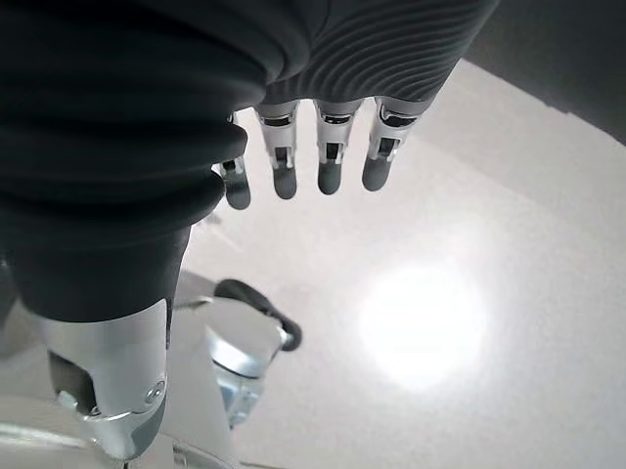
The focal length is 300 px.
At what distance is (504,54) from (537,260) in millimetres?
404

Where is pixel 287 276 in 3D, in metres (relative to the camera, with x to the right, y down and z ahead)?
(-0.043, 0.075, 0.575)

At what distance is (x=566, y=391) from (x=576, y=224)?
1.010ft

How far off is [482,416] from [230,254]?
55.1cm

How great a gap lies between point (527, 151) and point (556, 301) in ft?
0.93

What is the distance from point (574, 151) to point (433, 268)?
0.35 metres

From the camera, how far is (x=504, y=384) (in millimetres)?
551

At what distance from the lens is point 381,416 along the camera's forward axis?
21.69 inches

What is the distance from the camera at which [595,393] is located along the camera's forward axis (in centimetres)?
54.8

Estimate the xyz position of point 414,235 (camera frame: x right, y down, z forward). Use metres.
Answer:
(0.197, -0.002, 0.569)

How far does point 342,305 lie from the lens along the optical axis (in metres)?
0.57

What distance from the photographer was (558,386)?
1.804 feet

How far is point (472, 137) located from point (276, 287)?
0.47m

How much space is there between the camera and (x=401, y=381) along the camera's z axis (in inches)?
21.85

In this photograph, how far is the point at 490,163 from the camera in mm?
572

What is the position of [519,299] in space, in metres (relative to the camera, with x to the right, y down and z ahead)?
(0.389, 0.116, 0.560)

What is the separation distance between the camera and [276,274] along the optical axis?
1.890 ft

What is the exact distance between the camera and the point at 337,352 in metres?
0.56
